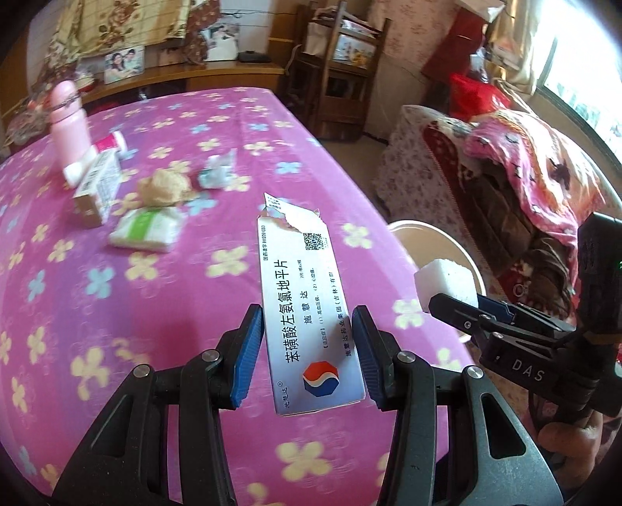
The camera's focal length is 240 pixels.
Q1. Determine the physical width of the torn-open white medicine box located at (301,295). (Unit: centimetres)
A1. The torn-open white medicine box located at (301,295): about 4.3 centimeters.

Q2. Which is the closer of the two, the sofa located at (414,165) or the crumpled silvery wrapper located at (218,173)?
A2. Looks like the crumpled silvery wrapper.

Q3. How far does the camera sit from the torn-open white medicine box located at (301,295), in centimetres?
A3. 12.0 centimeters.

Q4. Measure the crumpled tan paper ball located at (165,187) to the table located at (116,331), straight line. (Unit: centimetres)
A4. My estimate is 14.7 centimeters.

